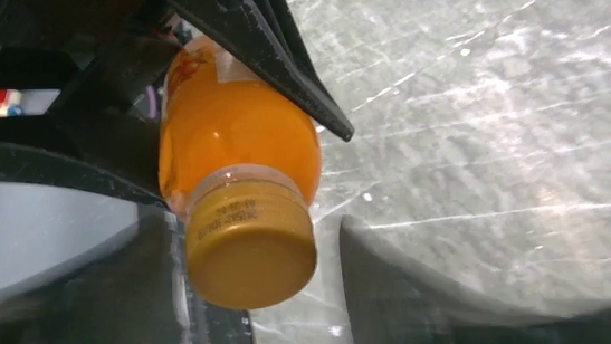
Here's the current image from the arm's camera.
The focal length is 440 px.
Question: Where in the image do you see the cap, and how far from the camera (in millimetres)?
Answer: (248, 247), 121 mm

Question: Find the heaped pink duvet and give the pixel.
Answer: heaped pink duvet not visible

